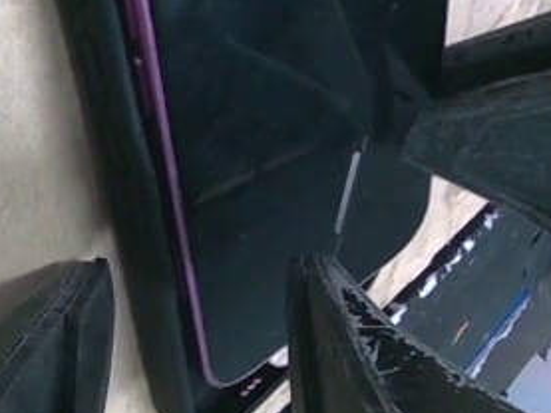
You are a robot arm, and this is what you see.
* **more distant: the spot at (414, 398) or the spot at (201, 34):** the spot at (201, 34)
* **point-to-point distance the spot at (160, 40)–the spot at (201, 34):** 0.8 cm
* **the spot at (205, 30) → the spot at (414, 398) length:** 6.6 cm
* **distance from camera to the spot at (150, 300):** 15.6 cm
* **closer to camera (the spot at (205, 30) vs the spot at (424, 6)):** the spot at (205, 30)
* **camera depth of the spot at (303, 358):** 12.8 cm
